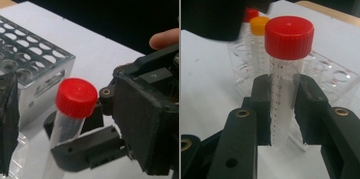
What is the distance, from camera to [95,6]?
113.4 centimetres

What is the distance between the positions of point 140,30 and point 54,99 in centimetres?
85.2

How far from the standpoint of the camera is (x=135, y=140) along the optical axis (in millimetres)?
95

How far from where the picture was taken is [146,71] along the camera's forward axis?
0.176m

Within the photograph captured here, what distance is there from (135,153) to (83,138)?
0.122 ft

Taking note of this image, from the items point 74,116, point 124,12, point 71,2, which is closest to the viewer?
point 74,116

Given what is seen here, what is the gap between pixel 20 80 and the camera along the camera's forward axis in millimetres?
235

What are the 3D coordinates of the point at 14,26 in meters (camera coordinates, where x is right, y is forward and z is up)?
(-0.112, 0.325, 0.096)

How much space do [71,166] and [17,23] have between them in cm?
44.0

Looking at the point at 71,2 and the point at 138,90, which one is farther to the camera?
the point at 71,2

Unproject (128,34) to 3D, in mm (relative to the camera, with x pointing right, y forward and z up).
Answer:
(178, 1112, 259)

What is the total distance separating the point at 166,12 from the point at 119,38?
236 mm

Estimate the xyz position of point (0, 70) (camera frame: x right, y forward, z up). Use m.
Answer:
(-0.099, 0.238, 0.021)

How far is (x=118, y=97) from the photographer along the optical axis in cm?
10.6

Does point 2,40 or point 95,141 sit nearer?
point 95,141

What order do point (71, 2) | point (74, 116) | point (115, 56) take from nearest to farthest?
point (74, 116) → point (115, 56) → point (71, 2)

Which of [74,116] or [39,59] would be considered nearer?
[74,116]

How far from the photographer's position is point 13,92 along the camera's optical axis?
0.098 metres

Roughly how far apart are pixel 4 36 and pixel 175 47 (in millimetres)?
212

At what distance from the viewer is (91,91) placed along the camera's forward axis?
0.119 meters

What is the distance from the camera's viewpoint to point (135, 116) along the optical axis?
0.300ft

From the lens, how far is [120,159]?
0.946ft

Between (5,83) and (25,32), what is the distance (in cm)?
24.7
